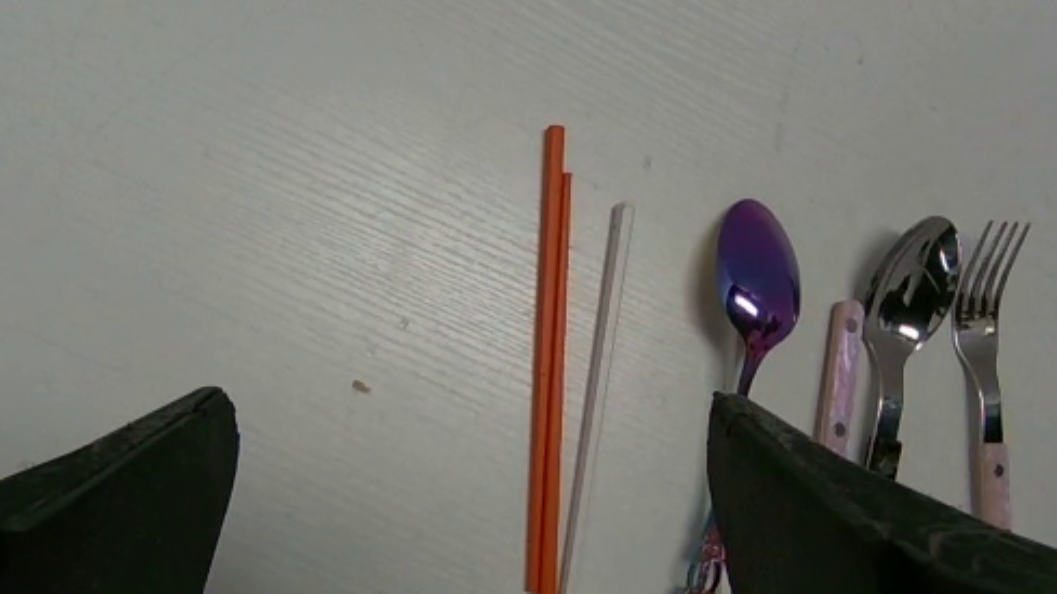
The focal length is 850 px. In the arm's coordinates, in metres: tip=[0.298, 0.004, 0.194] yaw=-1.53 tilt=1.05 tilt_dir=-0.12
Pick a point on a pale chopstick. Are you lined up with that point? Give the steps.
Pale chopstick: pixel (623, 219)
Spot straight below the gripper: (363, 422)
Error right in the picture ≈ 0.105 m
Error up in the picture ≈ 0.085 m
Picture right, in the arm's axes = (cos(yaw), sin(yaw)) = (cos(-1.53), sin(-1.53)) = (0.041, -0.999)
Picture up, in the arm's axes = (-sin(yaw), cos(yaw)) = (0.999, 0.041)
Move = error right · picture right + error up · picture up = 0.105 · (0.041, -0.999) + 0.085 · (0.999, 0.041) = (0.089, -0.101) m
New position = tip + move = (0.298, 0.004) + (0.089, -0.101) = (0.387, -0.097) m
Length of the move = √(0.089² + (-0.101)²) = 0.135 m
Lined up (within 0.02 m)? 0.135 ≥ 0.02, so no
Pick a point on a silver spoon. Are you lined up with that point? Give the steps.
Silver spoon: pixel (911, 294)
Spot straight below the gripper: (363, 422)
Error right in the picture ≈ 0.227 m
Error up in the picture ≈ 0.055 m
Picture right, in the arm's axes = (cos(yaw), sin(yaw)) = (cos(-1.53), sin(-1.53)) = (0.041, -0.999)
Picture up, in the arm's axes = (-sin(yaw), cos(yaw)) = (0.999, 0.041)
Move = error right · picture right + error up · picture up = 0.227 · (0.041, -0.999) + 0.055 · (0.999, 0.041) = (0.064, -0.225) m
New position = tip + move = (0.298, 0.004) + (0.064, -0.225) = (0.362, -0.221) m
Length of the move = √(0.064² + (-0.225)²) = 0.234 m
Lined up (within 0.02 m)? 0.234 ≥ 0.02, so no
